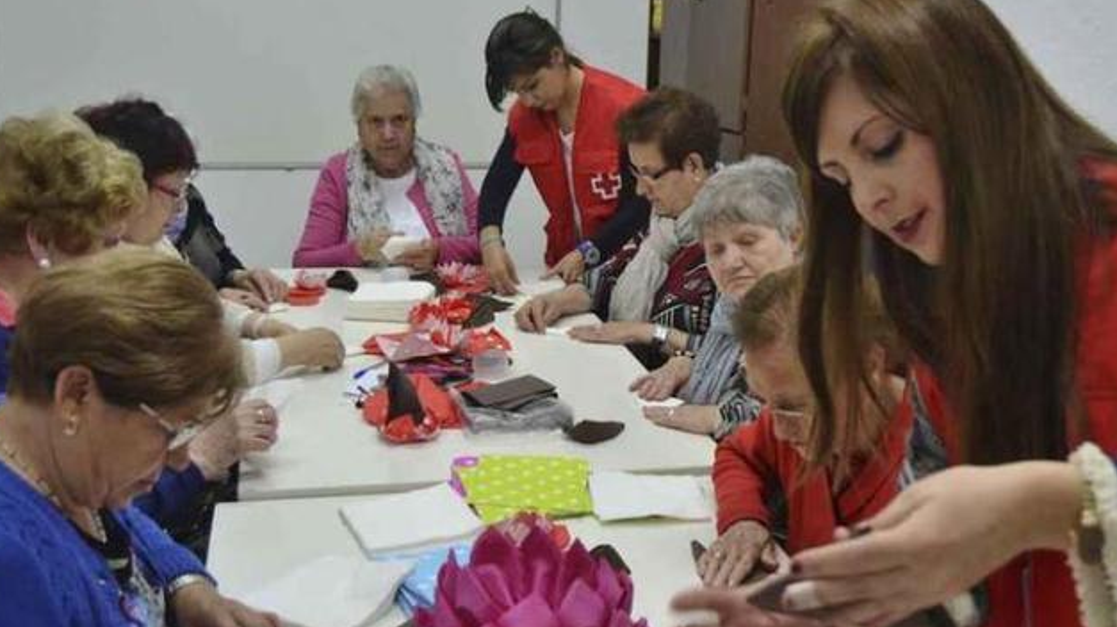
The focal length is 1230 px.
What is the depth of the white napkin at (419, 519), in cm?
207.8
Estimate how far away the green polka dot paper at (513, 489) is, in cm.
223.2
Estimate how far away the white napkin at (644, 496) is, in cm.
218.9
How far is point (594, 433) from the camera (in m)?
2.559
